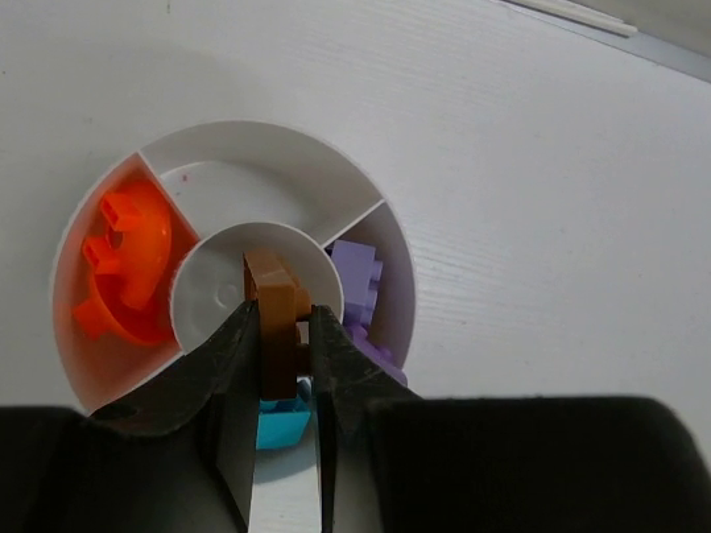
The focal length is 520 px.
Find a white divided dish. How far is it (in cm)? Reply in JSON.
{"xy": [226, 174], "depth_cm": 27.8}
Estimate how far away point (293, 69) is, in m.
0.314
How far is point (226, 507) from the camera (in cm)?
7.9
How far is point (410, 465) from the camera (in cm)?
3.1
